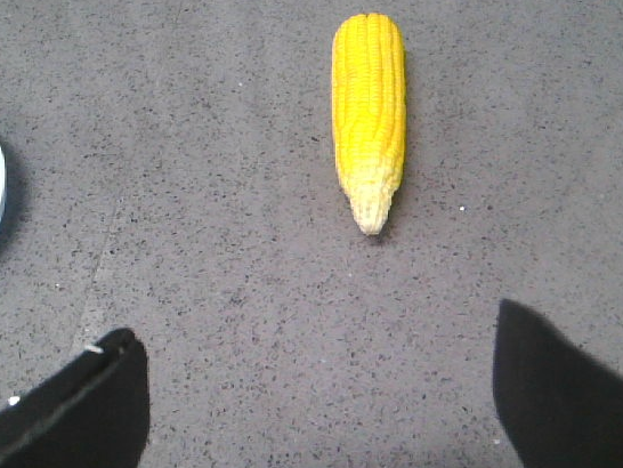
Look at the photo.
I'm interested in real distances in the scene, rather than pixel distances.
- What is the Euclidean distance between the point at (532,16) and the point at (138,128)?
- 13.2 in
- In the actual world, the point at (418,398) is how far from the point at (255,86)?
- 10.1 in
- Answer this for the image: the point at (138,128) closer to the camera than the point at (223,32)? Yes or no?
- yes
